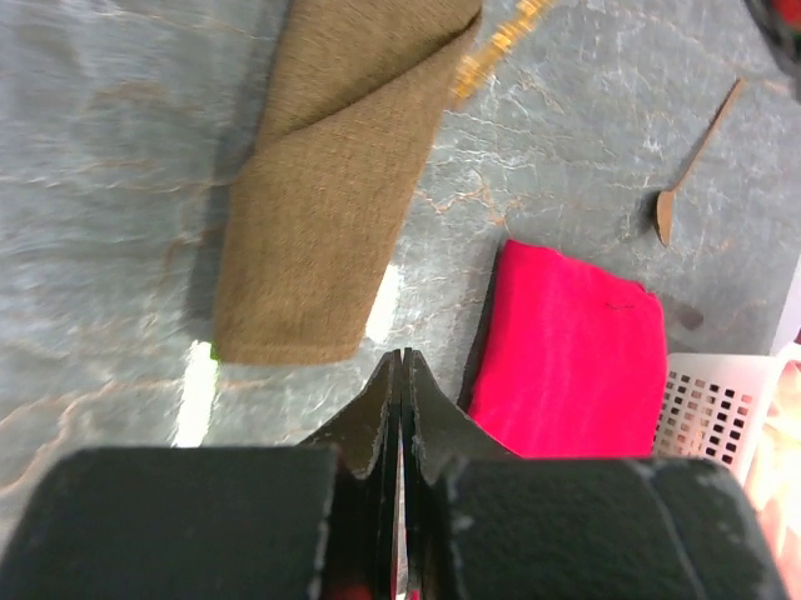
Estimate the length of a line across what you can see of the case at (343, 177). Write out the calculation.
True size ~ 7.3 cm
Endpoints: (256, 145), (410, 202)
Size in pixels = sqrt((410 - 256)**2 + (202 - 145)**2) = 164 px
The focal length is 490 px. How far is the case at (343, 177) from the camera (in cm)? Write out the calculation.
Depth = focal length * true size / size in pixels = 490 * 7.3 / 164 = 21.8 cm
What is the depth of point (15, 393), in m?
0.175
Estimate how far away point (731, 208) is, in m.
0.514
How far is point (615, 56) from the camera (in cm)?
34.2
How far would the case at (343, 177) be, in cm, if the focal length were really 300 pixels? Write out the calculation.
Depth = focal length * true size / size in pixels = 300 * 7.3 / 164 = 13.4 cm
